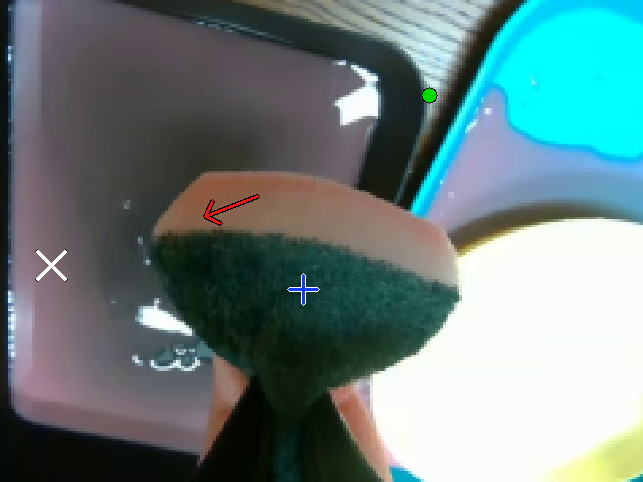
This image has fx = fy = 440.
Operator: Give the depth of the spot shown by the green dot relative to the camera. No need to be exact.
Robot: About 21 cm
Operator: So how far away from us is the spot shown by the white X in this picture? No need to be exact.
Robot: About 22 cm
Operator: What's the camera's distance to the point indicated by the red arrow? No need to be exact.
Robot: About 7 cm
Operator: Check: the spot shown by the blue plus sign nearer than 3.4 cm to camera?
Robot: Nope
